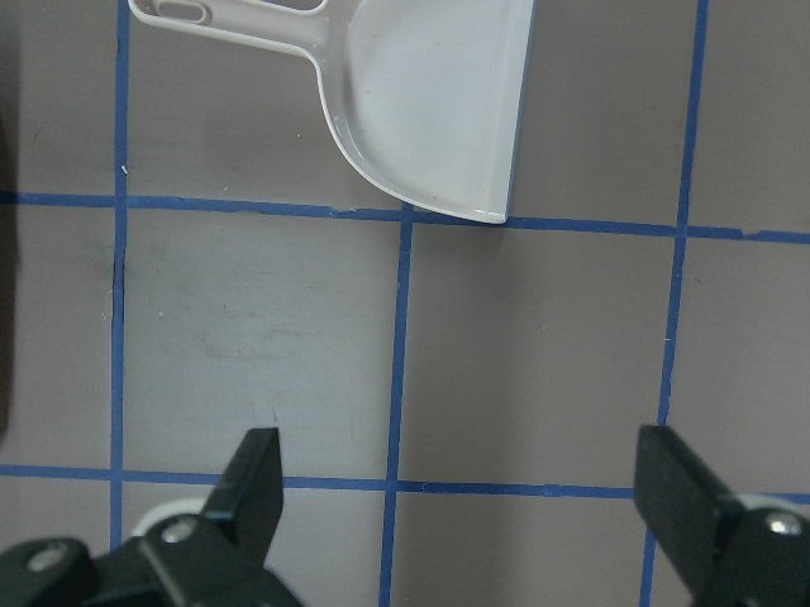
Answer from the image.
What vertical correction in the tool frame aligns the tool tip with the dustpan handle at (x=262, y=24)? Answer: up by 17.5 cm
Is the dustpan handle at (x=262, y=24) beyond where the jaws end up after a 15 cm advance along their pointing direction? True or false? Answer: true
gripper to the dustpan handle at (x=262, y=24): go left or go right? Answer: left
